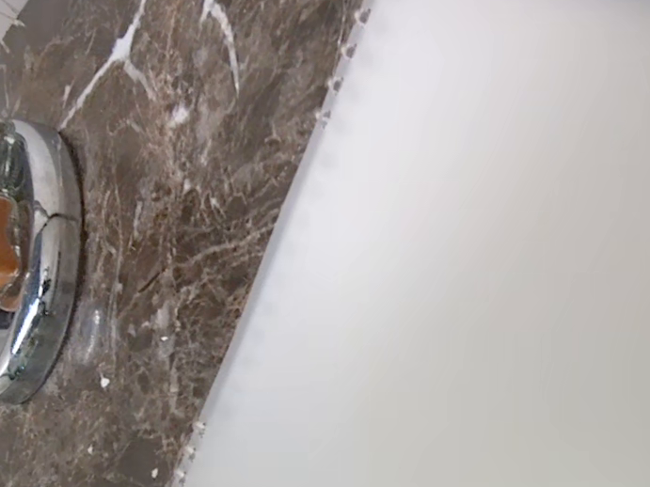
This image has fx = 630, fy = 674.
Operator: depth check: point (x=311, y=26) vs point (x=392, y=178), which is farther
Robot: Point (x=311, y=26)
Operator: the depth at point (x=434, y=413)? Give it in cm.
Robot: 16.9 cm
Operator: Depth estimate for point (x=142, y=252), please. Give it in cm.
Robot: 28.8 cm
Operator: Distance, point (x=392, y=178) to point (x=311, y=26)? Give it in cm.
Robot: 6.8 cm
Operator: Say the depth of point (x=257, y=42). Give it in cm.
Robot: 25.4 cm
Operator: how far between point (x=142, y=252) and point (x=257, y=42)
Give it in cm.
Robot: 9.8 cm
Operator: Need depth of point (x=218, y=16) from the camera. Give it in cm.
Robot: 27.6 cm
